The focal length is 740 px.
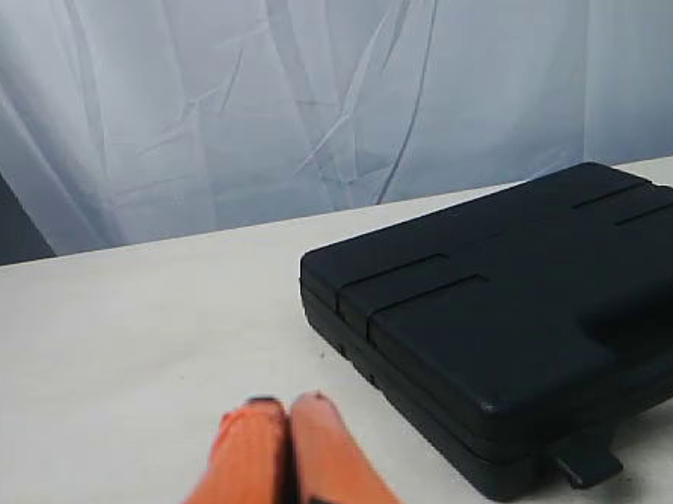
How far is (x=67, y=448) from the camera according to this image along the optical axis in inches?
17.90

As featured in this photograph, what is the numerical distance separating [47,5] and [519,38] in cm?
45.1

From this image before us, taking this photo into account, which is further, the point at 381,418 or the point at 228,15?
the point at 228,15

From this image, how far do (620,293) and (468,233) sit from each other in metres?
0.117

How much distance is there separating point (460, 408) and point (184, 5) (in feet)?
1.606

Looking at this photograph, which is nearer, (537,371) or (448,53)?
(537,371)

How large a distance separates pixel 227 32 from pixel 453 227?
32.2 centimetres

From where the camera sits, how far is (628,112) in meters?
0.797

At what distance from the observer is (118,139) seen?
0.750 metres

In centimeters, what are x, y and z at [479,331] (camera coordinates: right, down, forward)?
(7.7, 4.3, 41.3)

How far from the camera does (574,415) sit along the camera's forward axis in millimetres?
374

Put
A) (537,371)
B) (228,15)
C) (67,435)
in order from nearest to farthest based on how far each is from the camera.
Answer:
(537,371), (67,435), (228,15)

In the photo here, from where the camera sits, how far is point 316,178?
0.801 meters

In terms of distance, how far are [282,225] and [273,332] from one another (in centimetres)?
19.1

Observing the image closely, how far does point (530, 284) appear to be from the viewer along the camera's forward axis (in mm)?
453

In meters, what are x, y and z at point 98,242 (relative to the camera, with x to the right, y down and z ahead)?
(-0.266, -0.011, 0.813)

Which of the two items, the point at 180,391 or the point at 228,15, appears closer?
the point at 180,391

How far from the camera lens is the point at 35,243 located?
852 millimetres

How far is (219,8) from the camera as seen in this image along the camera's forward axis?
69.8cm

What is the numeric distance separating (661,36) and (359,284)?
0.474 meters

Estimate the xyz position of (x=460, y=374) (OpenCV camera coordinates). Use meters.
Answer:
(0.062, 0.062, 0.379)

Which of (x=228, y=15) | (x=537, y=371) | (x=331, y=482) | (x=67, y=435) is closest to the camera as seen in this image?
(x=331, y=482)

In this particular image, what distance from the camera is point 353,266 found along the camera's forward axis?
494 mm
